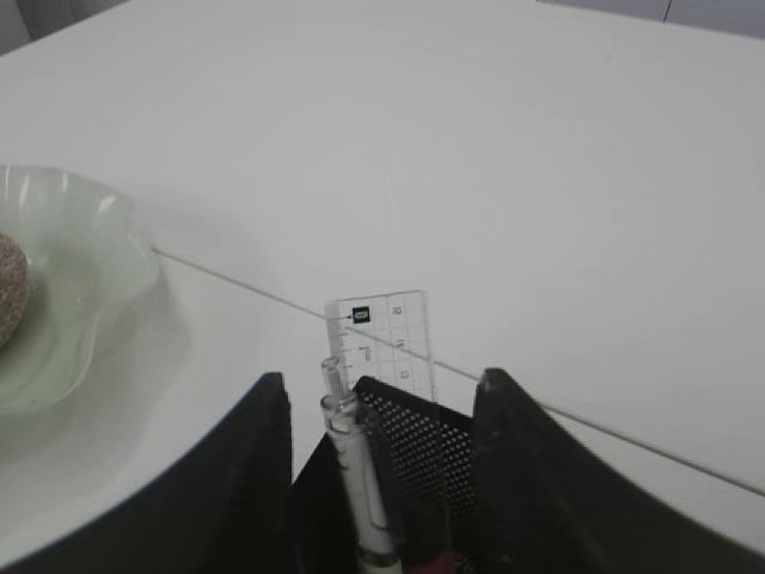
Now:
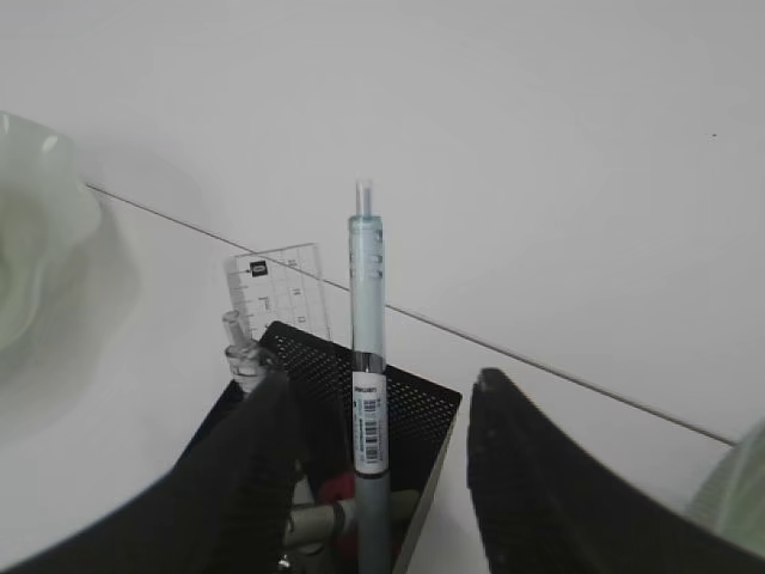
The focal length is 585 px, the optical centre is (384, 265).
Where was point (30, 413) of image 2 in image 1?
[69, 485]
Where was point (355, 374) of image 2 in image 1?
hidden
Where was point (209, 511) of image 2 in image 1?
on the gripper
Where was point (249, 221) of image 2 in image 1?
[306, 282]
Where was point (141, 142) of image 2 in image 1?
[196, 203]
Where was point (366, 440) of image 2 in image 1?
hidden
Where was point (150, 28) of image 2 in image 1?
[205, 97]
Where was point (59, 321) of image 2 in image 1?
[105, 384]
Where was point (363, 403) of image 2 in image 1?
hidden
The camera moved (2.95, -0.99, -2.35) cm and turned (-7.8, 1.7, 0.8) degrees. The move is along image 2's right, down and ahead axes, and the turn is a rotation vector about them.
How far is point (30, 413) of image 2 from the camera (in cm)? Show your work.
In image 1: (69, 485)
Lens distortion: small
With the camera's turn undone = (69, 485) rotated by (7.8, -1.7, -0.8) degrees = (62, 405)
Shift in x = 62 - 30 = 32 px
Pixels from centre = 62 - 384 = -322 px
Depth = (focal length * move right - pixels from centre * move ahead) / shift = (585 * 2.95 - (-322) * (-2.35)) / 32 = (1725.75 - 756.7) / 32 = 969.05 / 32 = 30.3 cm
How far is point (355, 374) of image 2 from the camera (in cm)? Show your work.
In image 1: hidden, so can't triangulate
Depth ≈ 18.8 cm
